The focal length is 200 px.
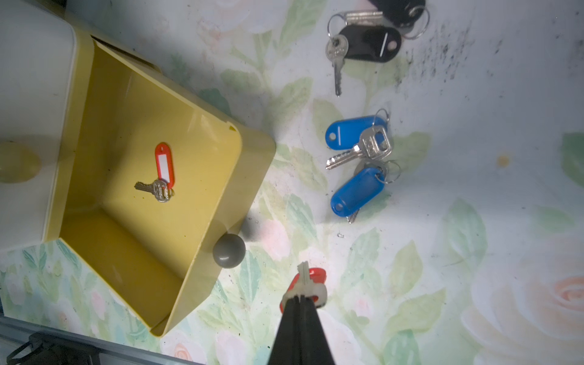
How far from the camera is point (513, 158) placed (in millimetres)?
138

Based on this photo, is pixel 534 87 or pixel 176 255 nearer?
pixel 534 87

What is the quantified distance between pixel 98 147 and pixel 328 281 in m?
0.296

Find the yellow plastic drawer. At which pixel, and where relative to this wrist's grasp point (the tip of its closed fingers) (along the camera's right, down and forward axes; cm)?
(132, 104), offset (-19.0, -14.3, 14.5)

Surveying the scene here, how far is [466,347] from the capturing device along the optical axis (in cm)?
15.8

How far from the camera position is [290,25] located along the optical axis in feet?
0.588

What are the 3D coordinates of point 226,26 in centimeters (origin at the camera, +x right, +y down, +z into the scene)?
(-6.6, -14.6, 19.8)

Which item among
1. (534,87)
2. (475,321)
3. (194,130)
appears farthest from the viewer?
(194,130)

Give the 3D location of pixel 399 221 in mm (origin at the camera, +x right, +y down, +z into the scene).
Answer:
(85, 25, 166)

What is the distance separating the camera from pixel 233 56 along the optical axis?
19.9cm

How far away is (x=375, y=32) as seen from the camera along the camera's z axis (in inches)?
6.11

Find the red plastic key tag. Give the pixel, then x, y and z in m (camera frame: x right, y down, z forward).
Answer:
[165, 162], at (-0.149, -0.028, 0.236)

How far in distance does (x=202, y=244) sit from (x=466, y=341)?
217 mm

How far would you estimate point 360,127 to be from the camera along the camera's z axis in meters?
0.165

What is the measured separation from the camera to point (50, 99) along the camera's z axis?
0.522ft

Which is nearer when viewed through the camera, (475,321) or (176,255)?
(475,321)

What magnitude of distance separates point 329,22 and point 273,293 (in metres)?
0.236

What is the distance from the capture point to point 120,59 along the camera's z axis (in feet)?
0.538

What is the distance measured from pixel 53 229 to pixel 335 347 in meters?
0.297
